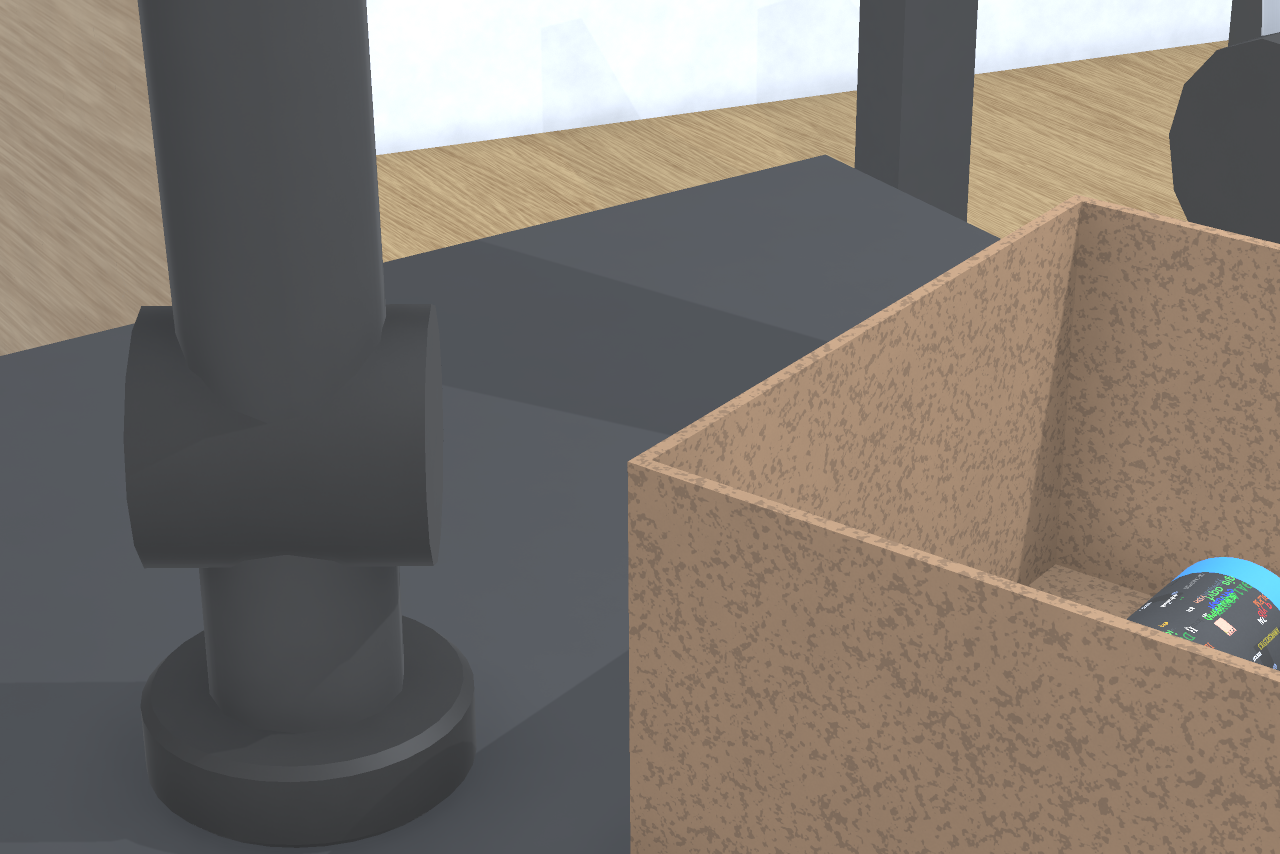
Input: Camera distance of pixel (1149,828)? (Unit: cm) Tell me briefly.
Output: The depth is 81.4 cm.
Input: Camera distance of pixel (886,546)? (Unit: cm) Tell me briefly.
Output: The depth is 84.0 cm.
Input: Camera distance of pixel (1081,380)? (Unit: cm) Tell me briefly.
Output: The depth is 113.1 cm.
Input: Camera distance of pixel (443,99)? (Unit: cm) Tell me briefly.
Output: The depth is 355.6 cm.
